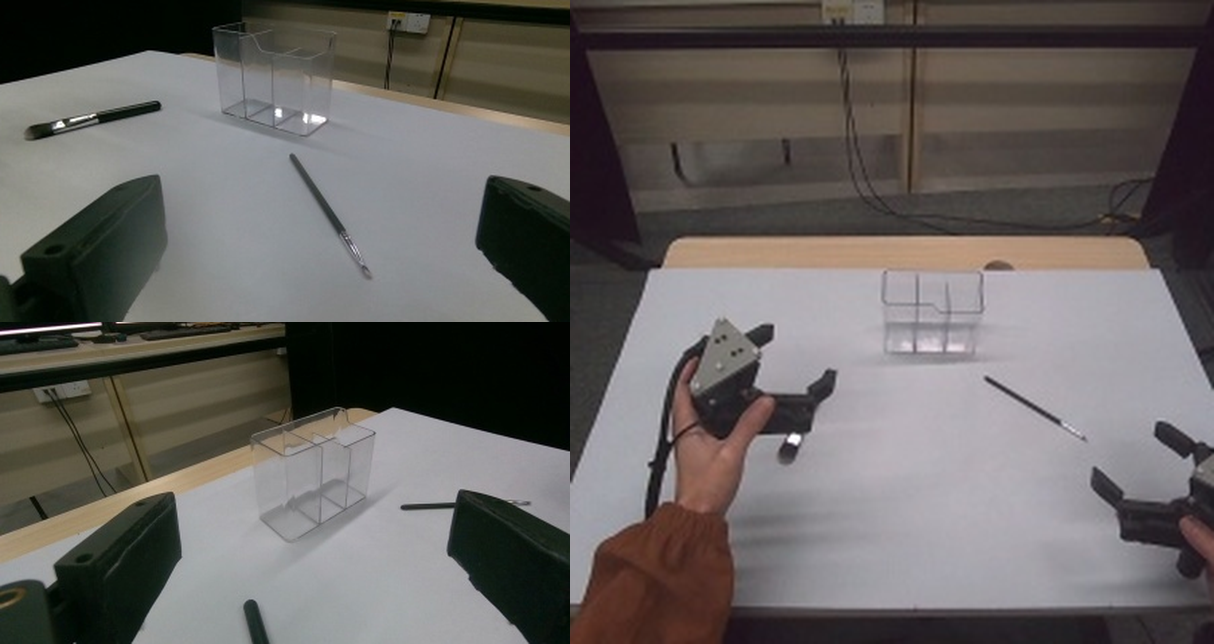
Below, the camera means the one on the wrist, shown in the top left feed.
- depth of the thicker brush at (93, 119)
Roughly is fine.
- 370 mm
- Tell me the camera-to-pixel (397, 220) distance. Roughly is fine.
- 235 mm
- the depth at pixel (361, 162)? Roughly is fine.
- 304 mm
